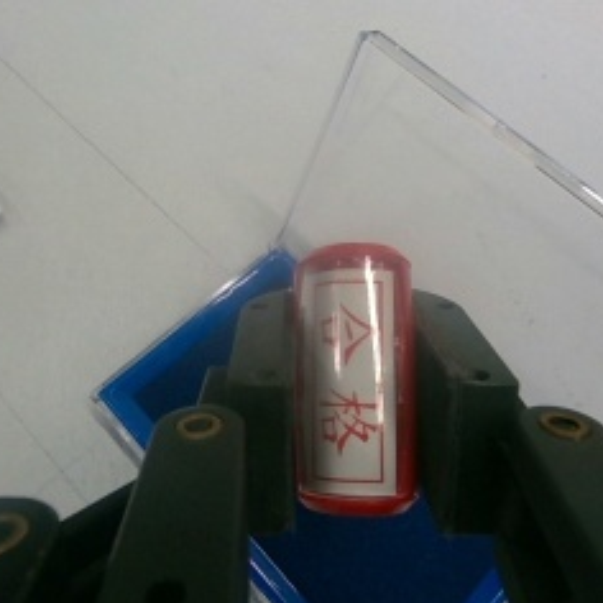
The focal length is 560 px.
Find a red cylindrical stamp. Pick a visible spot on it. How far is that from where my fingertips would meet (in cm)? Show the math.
Where the fingertips would meet: at (341, 338), depth ≈ 11.2 cm
Red cylindrical stamp: at (353, 277), depth ≈ 9.1 cm
Ahead = object depth − fingertip depth = 9.1 − 11.2 = -2.1 cm
Right of the fingertips ≈ 0.0 cm
Down from the fingertips ≈ -1.1 cm
Distance = √(ahead² + right² + down²) = √((-2.1)² + 0.0² + (-1.1)²) = 2.4 cm
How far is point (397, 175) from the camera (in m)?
0.241
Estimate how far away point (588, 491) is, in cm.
5.8
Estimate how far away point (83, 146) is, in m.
0.243
